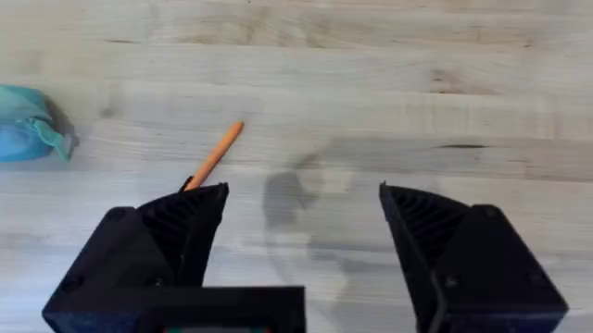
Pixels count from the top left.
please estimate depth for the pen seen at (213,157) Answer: 37.6 cm
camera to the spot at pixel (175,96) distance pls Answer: 38.7 cm
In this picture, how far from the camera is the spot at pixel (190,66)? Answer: 38.7 cm
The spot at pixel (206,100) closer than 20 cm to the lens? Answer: no
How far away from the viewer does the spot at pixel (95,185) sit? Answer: 38.9 cm
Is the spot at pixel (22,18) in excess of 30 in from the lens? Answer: no
